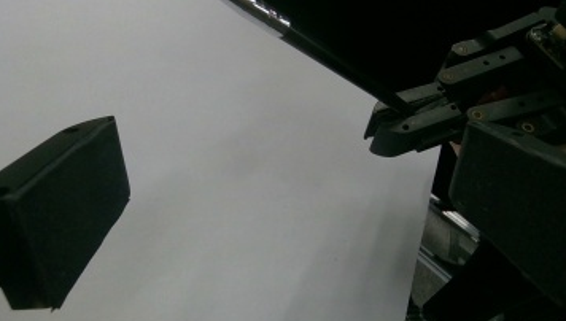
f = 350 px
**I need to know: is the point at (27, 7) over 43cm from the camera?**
no

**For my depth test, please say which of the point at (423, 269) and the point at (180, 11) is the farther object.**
Farther: the point at (423, 269)

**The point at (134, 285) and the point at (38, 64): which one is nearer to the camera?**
The point at (134, 285) is nearer.

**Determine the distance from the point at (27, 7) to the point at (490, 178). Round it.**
Straight line: 37cm.

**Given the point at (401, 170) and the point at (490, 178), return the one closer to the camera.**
Should be the point at (490, 178).

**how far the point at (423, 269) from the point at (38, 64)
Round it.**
Roughly 134cm.

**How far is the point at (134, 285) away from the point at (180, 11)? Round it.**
Around 34cm.

